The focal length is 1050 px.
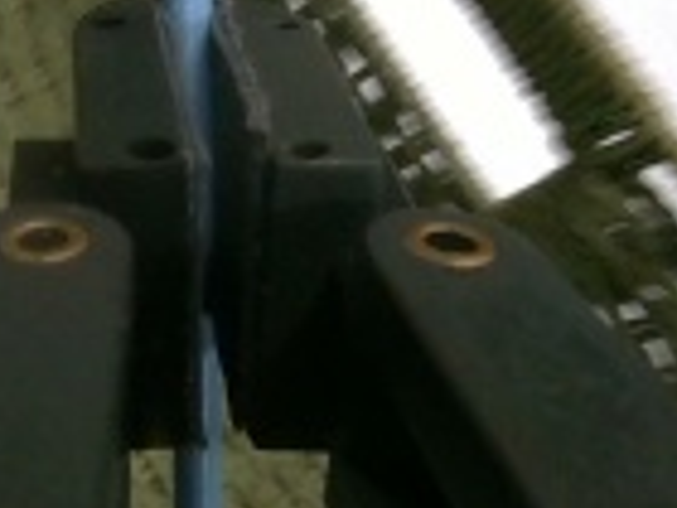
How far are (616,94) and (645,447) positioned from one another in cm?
15.0

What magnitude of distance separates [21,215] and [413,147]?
0.618 feet

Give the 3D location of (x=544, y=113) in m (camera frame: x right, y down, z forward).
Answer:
(0.040, -0.028, 0.221)

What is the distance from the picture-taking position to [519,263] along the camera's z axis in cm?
8.2

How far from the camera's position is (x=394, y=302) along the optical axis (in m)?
0.078

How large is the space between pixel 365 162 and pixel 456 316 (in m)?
0.018

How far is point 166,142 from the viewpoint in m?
0.092

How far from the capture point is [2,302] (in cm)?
7.0

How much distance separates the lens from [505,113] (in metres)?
0.356

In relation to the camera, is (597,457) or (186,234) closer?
(597,457)

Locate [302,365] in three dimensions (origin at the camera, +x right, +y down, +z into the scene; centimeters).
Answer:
(-0.3, 0.9, 9.2)

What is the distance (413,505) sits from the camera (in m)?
0.083

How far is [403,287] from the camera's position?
0.078 metres

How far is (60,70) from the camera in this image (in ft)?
0.883

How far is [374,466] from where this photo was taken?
8.7cm

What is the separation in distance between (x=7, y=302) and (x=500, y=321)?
0.034 metres

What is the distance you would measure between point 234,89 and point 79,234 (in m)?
0.025

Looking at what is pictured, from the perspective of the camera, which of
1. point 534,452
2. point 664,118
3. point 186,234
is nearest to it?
point 534,452

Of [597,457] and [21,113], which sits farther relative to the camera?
[21,113]

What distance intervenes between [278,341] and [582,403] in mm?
30

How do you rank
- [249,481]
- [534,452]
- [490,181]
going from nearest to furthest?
[534,452]
[249,481]
[490,181]

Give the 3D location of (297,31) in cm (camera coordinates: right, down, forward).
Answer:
(-0.4, -2.3, 11.0)

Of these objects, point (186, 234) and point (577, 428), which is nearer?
point (577, 428)
